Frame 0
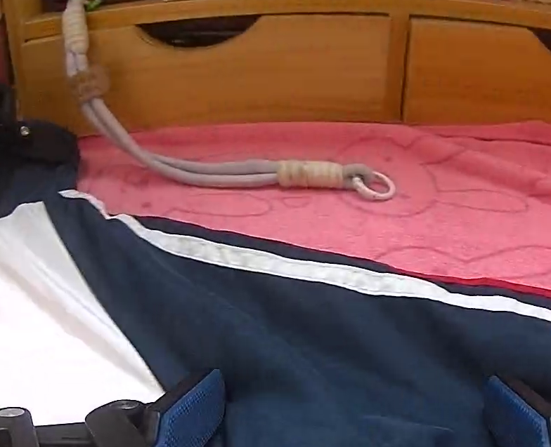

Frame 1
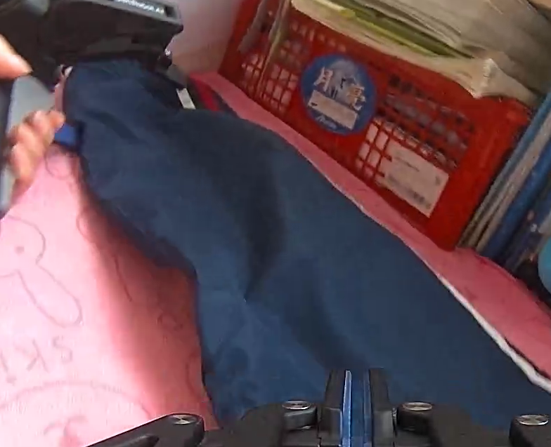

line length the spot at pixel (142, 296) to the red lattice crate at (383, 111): 11.2 inches.
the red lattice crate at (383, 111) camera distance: 18.6 inches.
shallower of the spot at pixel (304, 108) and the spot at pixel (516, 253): The spot at pixel (516, 253).
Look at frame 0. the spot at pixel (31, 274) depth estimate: 6.9 inches.
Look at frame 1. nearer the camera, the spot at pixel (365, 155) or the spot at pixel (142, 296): The spot at pixel (142, 296).
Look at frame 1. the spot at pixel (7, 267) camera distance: 11.3 inches.
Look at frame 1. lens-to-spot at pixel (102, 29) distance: 10.5 inches.
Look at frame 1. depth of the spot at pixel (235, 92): 23.9 inches.
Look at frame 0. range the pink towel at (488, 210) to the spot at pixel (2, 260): 8.5 inches.
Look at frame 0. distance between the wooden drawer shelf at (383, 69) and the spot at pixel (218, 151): 4.2 inches.
